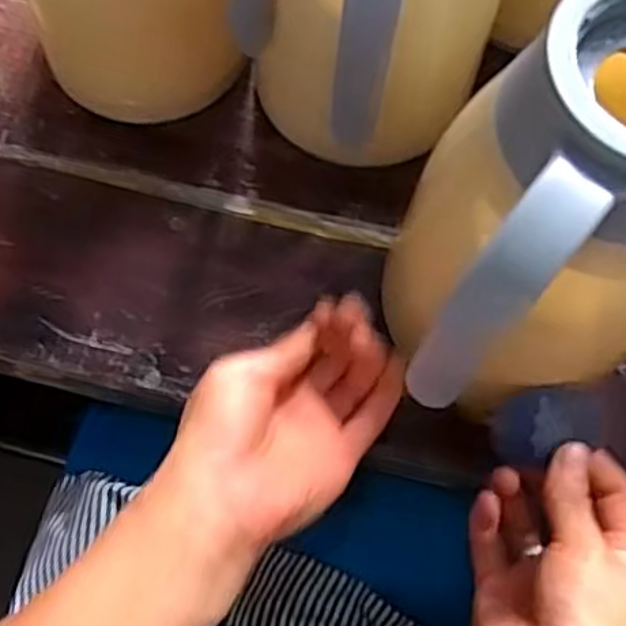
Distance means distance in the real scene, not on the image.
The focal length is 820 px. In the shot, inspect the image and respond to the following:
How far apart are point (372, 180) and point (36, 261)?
0.21m

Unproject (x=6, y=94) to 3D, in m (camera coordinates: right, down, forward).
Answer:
(-0.209, -0.148, 0.540)

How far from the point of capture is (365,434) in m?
0.42

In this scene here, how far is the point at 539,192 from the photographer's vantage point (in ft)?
0.90

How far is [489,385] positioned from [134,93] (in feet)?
0.94

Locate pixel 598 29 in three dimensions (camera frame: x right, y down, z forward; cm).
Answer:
(10.1, -10.2, 29.9)

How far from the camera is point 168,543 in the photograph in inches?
13.47

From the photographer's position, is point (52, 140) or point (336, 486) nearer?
point (336, 486)

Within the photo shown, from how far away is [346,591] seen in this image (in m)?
0.51

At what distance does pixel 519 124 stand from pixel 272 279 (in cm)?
22.4

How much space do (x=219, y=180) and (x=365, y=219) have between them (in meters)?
0.10

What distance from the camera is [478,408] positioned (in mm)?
422

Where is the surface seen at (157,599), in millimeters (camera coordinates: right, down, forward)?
(-64, 116, 334)

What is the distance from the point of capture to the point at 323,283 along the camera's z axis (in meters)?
0.51

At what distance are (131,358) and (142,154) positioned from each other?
142 millimetres

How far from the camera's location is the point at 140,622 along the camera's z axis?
33.1 cm

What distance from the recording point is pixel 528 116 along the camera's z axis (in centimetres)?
30.6

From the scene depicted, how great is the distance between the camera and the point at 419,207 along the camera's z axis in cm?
40.5

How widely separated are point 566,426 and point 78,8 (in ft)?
1.15
